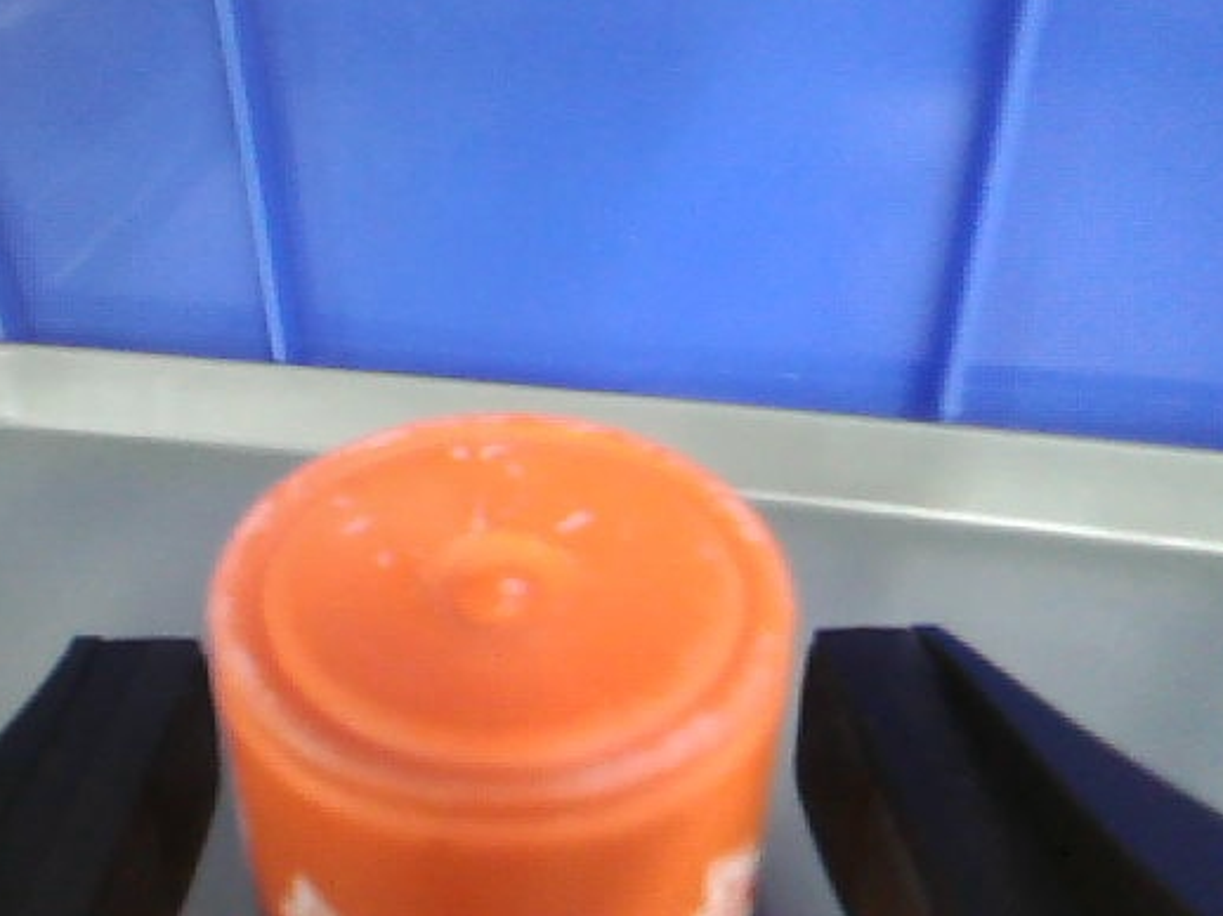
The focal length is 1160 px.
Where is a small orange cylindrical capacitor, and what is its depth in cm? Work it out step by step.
Position in the image: (504, 666)
Edge pixels: (218, 704), (787, 704)
Apparent span = 787 - 218 = 569 px
Real span ~ 4.3 cm
Distance = focal length * real span / apparent span = 1160 * 4.3 / 569 = 8.8 cm
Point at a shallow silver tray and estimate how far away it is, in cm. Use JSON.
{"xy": [22, 475], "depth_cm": 25.0}
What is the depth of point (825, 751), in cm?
10.0
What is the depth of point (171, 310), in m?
0.26
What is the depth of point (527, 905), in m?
0.08
